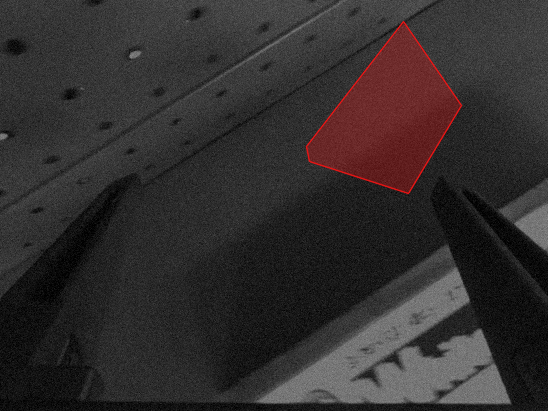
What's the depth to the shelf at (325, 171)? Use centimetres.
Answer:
about 19.1cm
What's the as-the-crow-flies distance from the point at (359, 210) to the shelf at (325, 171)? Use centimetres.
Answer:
about 2.6cm
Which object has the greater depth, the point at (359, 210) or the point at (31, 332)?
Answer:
the point at (359, 210)
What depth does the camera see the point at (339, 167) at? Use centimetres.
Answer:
about 19.1cm
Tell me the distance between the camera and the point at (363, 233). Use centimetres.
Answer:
about 18.6cm
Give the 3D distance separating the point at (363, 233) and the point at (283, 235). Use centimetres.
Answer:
about 4.0cm
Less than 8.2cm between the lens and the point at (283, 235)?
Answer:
no
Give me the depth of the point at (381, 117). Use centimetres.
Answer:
about 19.7cm
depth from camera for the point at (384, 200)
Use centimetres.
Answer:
about 18.9cm
